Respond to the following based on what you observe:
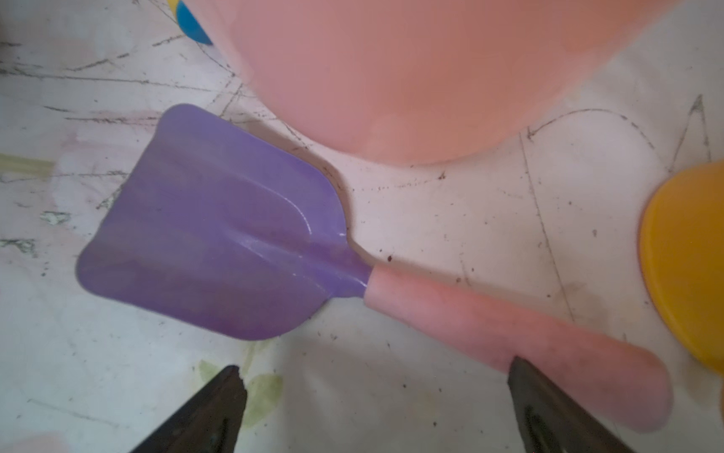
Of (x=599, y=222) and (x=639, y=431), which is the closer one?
(x=639, y=431)

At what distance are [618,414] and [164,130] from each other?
20.2cm

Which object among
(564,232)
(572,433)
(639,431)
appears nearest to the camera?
(572,433)

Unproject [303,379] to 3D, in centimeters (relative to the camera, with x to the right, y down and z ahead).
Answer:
(-2.3, 5.8, 11.8)

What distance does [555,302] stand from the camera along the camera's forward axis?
4.84 inches

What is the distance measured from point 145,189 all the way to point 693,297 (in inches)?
8.85

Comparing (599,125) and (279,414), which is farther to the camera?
(599,125)

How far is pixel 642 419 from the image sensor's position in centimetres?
9.0

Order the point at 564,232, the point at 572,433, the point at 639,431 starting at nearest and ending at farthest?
the point at 572,433 → the point at 639,431 → the point at 564,232

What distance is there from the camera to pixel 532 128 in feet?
0.456

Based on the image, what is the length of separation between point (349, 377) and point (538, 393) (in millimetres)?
69

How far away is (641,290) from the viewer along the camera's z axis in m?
0.124

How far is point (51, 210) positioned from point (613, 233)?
0.847 feet

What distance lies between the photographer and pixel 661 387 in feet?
0.292

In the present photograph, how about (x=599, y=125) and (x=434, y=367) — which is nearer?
(x=434, y=367)

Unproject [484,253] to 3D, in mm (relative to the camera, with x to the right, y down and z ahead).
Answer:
(56, 11, 127)

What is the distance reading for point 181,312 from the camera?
112 mm

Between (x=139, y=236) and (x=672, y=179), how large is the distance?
9.43 inches

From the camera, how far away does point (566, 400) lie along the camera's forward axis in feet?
0.238

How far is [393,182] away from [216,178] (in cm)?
7.9

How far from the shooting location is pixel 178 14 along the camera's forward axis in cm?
13.5

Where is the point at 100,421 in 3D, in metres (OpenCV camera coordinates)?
(-0.101, 0.070, 0.116)

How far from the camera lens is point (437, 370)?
0.387ft
